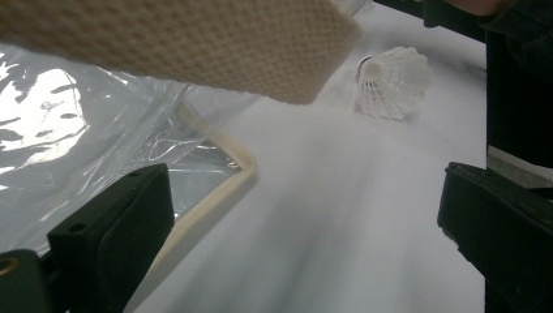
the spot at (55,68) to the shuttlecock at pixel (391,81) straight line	28.4cm
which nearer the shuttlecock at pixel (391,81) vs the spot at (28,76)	the spot at (28,76)
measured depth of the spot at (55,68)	21.0cm
